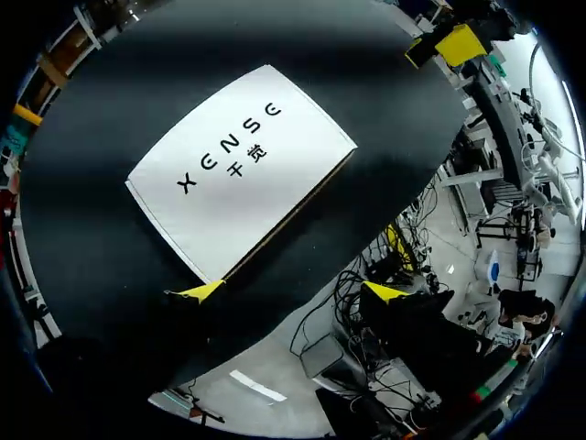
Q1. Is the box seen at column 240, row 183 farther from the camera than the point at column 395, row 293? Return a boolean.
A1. True

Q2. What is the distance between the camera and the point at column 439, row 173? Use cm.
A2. 123.6

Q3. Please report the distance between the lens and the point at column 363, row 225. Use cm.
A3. 22.9

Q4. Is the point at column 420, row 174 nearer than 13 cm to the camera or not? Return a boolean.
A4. False

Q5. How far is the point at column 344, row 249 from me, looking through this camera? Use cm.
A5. 22.2

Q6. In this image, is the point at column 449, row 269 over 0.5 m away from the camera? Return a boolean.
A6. True

